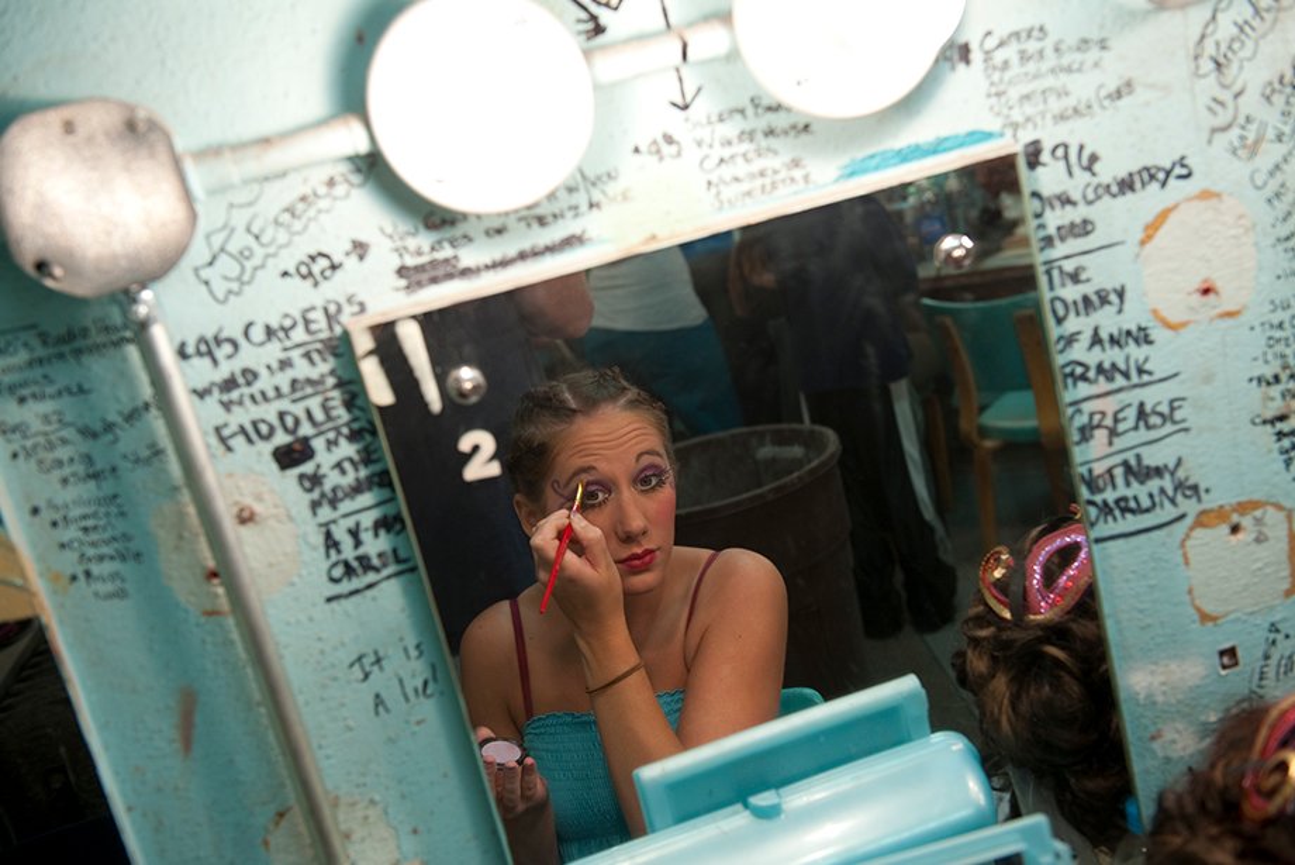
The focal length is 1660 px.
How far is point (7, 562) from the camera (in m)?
4.261
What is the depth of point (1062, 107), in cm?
439.8
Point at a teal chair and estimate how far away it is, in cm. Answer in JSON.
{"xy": [990, 388], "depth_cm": 444.7}
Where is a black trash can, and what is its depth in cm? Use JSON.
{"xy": [786, 531], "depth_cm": 439.5}
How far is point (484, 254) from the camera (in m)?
4.272
